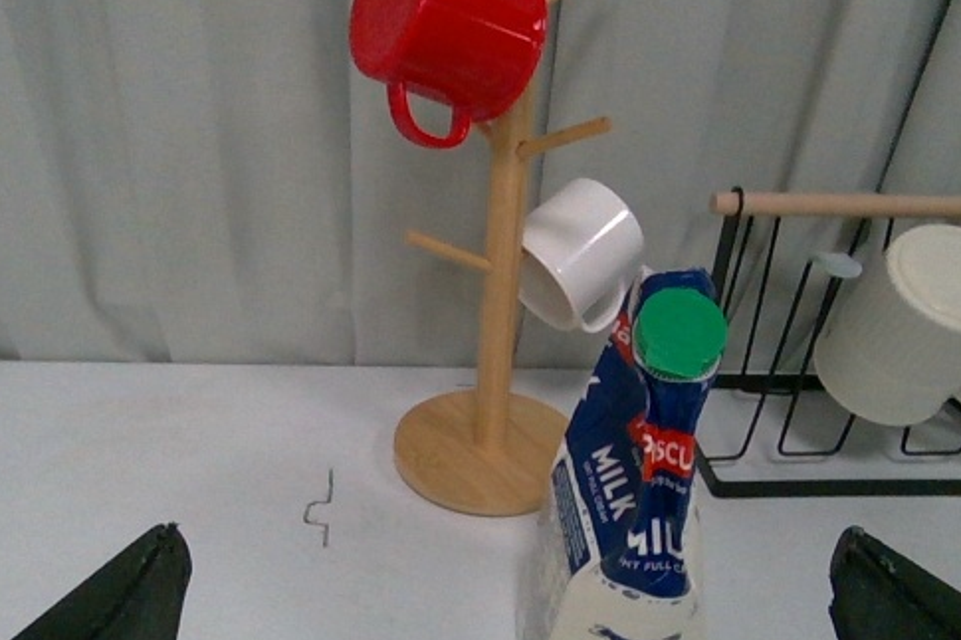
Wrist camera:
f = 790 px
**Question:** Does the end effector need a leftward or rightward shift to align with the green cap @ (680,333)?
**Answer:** Should be right.

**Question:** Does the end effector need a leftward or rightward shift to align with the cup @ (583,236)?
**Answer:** Should be right.

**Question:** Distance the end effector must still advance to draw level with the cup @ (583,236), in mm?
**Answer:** Around 354 millimeters to go.

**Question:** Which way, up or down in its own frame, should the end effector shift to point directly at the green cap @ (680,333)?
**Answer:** Shift down.

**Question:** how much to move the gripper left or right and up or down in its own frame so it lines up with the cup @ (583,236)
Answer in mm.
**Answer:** Go 85 millimeters right and 93 millimeters down.

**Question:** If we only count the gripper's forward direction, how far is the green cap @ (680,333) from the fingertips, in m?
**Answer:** Looks like 0.160 meters.

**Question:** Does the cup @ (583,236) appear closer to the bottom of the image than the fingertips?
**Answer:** No.

